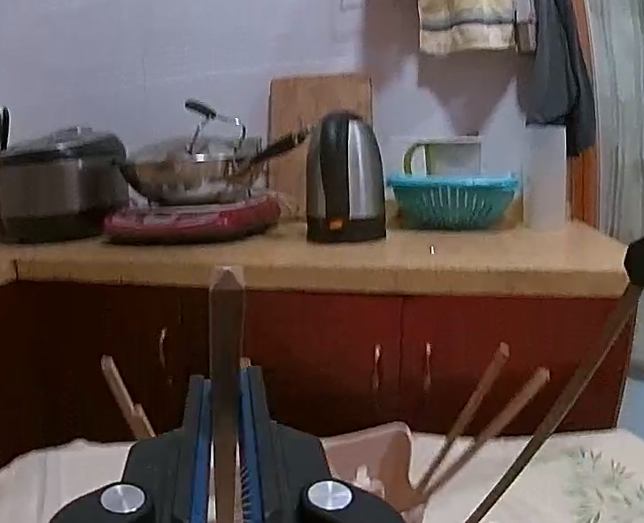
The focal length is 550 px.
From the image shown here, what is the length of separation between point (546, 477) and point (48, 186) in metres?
1.05

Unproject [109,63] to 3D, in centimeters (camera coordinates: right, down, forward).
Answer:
(-60.1, -58.1, 141.7)

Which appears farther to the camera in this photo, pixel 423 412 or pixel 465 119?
pixel 465 119

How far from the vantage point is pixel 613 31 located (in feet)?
4.55

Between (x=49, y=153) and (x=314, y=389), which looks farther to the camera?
(x=49, y=153)

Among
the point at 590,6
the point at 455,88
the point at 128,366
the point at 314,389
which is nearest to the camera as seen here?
the point at 314,389

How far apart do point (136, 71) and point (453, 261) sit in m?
1.07

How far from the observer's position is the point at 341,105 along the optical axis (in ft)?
4.25

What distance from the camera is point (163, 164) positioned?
1044mm

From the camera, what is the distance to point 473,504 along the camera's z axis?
52.9 centimetres

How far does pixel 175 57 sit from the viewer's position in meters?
1.38

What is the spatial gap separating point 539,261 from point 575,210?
544 mm

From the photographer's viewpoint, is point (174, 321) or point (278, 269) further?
point (174, 321)

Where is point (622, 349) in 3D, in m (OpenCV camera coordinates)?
(0.482, 0.136, 0.760)

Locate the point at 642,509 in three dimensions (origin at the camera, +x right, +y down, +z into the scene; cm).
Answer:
(36.5, 26.4, 47.6)

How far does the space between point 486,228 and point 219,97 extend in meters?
0.77

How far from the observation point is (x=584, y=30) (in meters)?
1.15

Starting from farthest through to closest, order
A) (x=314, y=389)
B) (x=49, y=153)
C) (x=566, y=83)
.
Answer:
(x=566, y=83) → (x=49, y=153) → (x=314, y=389)

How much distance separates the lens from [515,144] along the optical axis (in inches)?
49.82

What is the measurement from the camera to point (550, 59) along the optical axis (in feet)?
3.63

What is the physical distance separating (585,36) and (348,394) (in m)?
1.03

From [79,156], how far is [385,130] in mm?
731

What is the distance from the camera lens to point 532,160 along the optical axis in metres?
1.07
